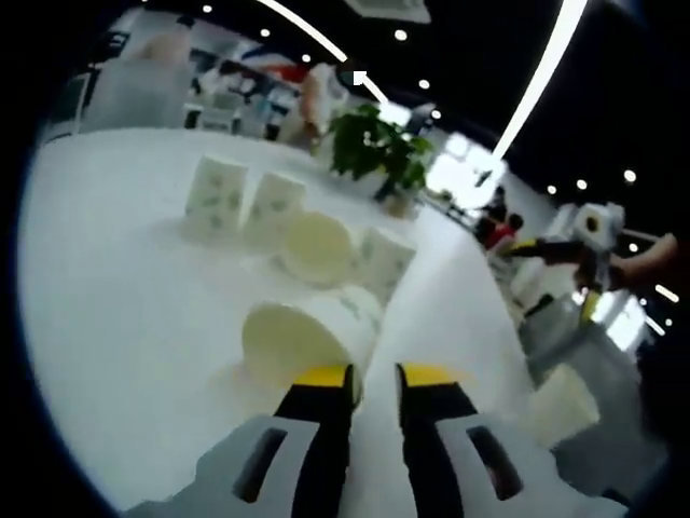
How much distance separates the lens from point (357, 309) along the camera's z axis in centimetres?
13.1

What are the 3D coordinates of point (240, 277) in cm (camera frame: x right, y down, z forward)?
(-11.9, 1.1, 18.8)

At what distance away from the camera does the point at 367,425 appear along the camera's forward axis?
0.131m

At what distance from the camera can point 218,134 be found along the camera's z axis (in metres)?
0.656

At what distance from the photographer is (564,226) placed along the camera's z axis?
3.611 m

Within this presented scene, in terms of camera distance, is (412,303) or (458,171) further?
(458,171)

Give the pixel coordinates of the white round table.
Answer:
[108,302]

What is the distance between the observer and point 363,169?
0.660m

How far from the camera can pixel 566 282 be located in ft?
9.790

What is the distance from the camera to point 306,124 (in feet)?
3.689

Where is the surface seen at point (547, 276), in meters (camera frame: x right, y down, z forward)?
(3.501, 0.218, 3.546)

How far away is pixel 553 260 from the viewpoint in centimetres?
28.3

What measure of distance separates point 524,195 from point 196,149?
19.473 ft

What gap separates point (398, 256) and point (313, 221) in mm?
87

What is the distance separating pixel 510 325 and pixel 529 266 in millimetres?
4927

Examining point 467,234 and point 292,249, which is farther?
point 467,234

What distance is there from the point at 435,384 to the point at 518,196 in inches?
231.53

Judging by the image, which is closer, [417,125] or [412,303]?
[412,303]
